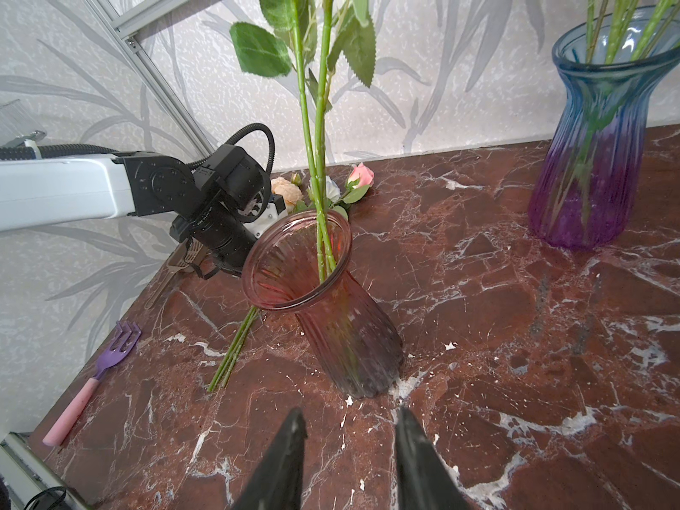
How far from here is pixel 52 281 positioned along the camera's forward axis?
61.2 cm

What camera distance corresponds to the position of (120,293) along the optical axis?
71.7 centimetres

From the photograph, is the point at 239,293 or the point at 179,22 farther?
the point at 179,22

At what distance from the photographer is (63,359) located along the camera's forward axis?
2.061 ft

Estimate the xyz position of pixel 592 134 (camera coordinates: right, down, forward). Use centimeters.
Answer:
(25.5, -11.4, 28.6)

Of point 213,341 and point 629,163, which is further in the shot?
point 213,341

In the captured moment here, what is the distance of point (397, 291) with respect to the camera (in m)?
0.44

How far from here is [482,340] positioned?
0.35 metres

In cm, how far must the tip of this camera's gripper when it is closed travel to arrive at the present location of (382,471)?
27.4

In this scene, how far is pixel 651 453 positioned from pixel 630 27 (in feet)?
1.18

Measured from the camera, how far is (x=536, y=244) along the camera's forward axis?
0.40 metres

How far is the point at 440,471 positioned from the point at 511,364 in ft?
1.04

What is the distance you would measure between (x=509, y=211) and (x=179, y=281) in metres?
0.68

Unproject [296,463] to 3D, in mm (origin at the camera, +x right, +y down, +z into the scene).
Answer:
(-12, 53, 78)

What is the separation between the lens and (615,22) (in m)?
0.25

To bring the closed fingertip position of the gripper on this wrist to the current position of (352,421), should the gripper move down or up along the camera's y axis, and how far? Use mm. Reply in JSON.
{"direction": "down", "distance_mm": 139}

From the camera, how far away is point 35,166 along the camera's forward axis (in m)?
0.26

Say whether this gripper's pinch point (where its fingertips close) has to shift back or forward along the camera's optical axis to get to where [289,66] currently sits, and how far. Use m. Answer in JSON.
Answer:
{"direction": "forward", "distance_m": 0.110}

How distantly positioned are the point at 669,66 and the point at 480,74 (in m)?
0.34

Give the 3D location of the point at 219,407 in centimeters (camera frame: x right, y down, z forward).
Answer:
(-17.8, 21.2, 42.7)

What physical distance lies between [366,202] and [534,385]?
15.76 inches

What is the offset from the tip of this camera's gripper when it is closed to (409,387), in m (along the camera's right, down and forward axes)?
(0.083, 0.101, 0.253)

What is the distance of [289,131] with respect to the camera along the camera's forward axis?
2.471ft

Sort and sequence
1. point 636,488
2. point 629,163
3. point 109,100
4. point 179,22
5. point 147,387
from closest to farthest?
point 636,488 → point 629,163 → point 147,387 → point 179,22 → point 109,100

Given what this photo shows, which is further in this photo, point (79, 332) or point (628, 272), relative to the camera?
point (79, 332)

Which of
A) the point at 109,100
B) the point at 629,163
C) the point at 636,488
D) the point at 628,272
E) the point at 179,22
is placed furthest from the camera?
the point at 109,100

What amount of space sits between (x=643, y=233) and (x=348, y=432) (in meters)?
0.43
